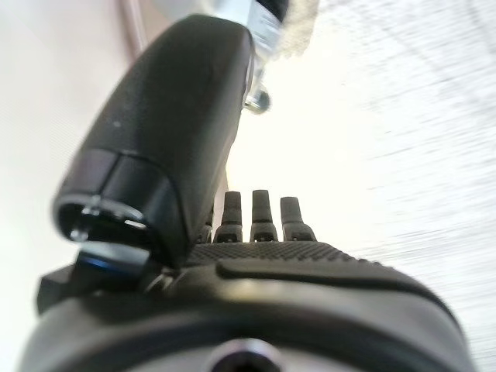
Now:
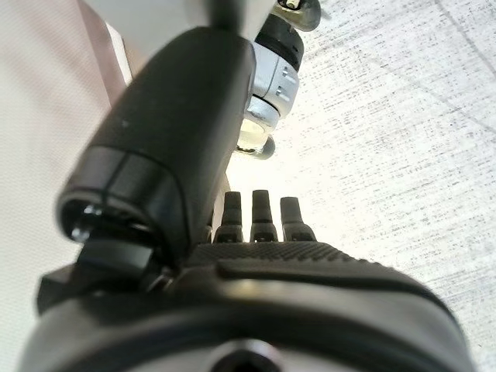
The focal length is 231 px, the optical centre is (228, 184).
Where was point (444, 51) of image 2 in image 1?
[447, 18]
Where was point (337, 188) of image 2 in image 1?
[325, 149]
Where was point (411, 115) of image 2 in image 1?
[404, 82]
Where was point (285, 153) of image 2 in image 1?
[281, 112]
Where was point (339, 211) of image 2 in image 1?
[324, 171]
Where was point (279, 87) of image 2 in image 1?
[268, 38]
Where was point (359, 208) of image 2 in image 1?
[343, 168]
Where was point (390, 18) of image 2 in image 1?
out of view
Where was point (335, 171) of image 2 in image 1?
[326, 133]
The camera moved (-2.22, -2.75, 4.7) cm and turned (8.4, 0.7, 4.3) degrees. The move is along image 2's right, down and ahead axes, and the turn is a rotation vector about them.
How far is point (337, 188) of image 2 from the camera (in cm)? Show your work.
Match in image 1: (325, 149)
Lens distortion: small
Corrected for the turn = (325, 149) rotated by (-8.4, -0.7, -4.3) degrees = (319, 176)
Disparity in x = 319 - 337 = -18 px
Pixels from centre = 319 - 228 = 91 px
Depth = (focal length * move right - pixels from centre * move ahead) / disparity = (231 * (-2.22) - 91 * 4.7) / (-18) = (-512.82 - 427.7) / (-18) = -940.52 / (-18) = 52.3 cm
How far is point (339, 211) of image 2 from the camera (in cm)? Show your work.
Match in image 1: (324, 171)
Lens distortion: small
Corrected for the turn = (324, 171) rotated by (-8.4, -0.7, -4.3) degrees = (321, 198)
Disparity in x = 321 - 339 = -18 px
Pixels from centre = 321 - 228 = 93 px
Depth = (focal length * move right - pixels from centre * move ahead) / disparity = (231 * (-2.22) - 93 * 4.7) / (-18) = (-512.82 - 437.1) / (-18) = -949.92 / (-18) = 52.8 cm
